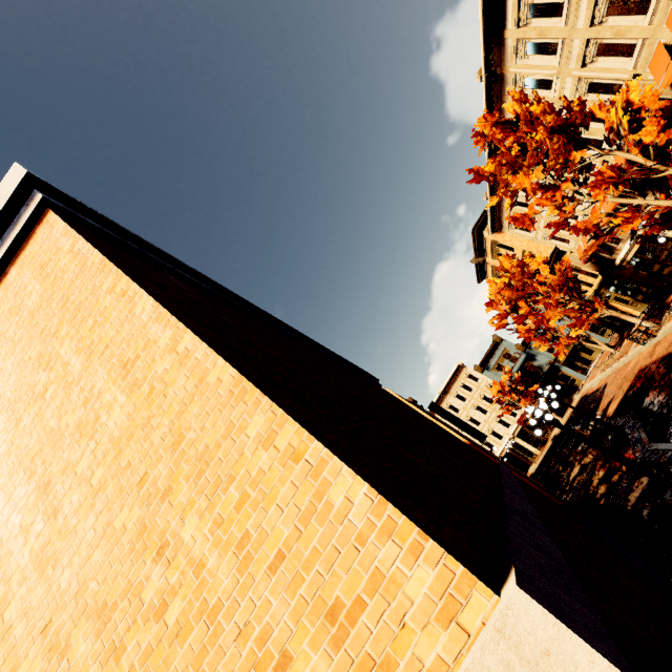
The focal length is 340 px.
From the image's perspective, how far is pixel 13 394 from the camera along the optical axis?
3330 mm

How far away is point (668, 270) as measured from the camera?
23688 mm

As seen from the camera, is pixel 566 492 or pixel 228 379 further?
pixel 566 492

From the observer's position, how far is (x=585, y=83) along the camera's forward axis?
16.1 m

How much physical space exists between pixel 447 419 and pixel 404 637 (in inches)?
1152

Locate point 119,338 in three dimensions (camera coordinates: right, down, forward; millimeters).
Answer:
(-1849, 22, 2865)

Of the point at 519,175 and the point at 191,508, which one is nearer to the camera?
the point at 191,508

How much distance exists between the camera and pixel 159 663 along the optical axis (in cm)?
184

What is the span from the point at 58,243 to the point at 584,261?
32.2 metres

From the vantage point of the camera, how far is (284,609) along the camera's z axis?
1648 millimetres

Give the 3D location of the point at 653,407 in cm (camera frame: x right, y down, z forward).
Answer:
(1318, 299, 1395)

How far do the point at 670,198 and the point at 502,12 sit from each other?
11.1 m

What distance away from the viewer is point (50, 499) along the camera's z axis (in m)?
2.62

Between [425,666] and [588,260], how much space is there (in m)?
31.9

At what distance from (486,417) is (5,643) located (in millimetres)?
47977

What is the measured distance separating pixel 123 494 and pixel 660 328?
89.0ft

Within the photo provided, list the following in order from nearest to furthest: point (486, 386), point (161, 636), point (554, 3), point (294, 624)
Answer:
point (294, 624)
point (161, 636)
point (554, 3)
point (486, 386)

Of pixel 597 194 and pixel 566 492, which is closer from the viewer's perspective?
pixel 597 194

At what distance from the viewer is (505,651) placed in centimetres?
119

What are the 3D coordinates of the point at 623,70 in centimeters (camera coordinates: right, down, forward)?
(1259, -1163, 1473)

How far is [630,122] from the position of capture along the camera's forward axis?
12.4 metres

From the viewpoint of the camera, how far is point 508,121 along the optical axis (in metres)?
13.6

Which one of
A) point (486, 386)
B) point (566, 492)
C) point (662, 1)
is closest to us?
point (662, 1)
